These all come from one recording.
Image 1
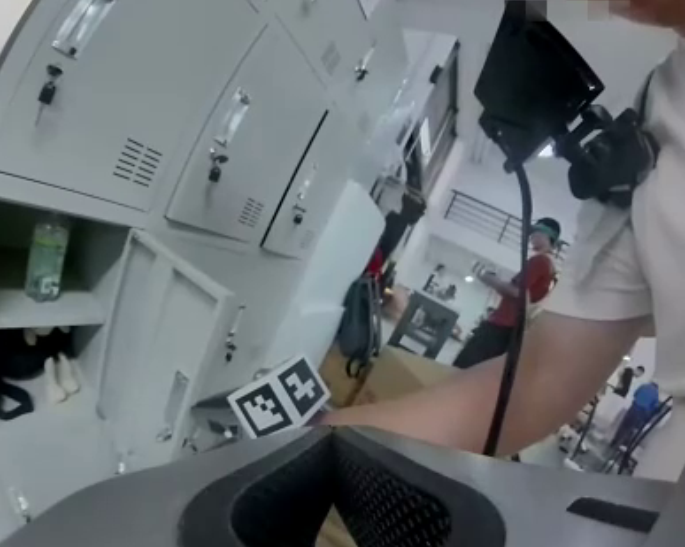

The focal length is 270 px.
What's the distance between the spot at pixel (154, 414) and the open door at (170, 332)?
around 17.0 cm
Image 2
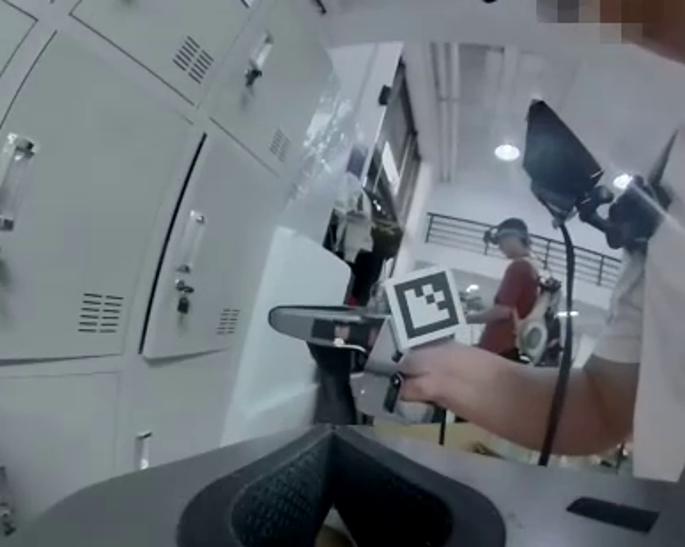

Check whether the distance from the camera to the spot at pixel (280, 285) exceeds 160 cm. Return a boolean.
false
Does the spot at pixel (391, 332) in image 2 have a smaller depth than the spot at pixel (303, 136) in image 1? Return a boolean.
true
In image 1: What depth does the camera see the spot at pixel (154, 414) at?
around 36.1 cm
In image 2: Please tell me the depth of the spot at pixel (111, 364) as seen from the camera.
around 33.8 cm
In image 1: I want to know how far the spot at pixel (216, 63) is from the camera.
around 37.2 cm
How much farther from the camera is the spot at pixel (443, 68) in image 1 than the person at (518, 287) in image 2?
106.1 cm
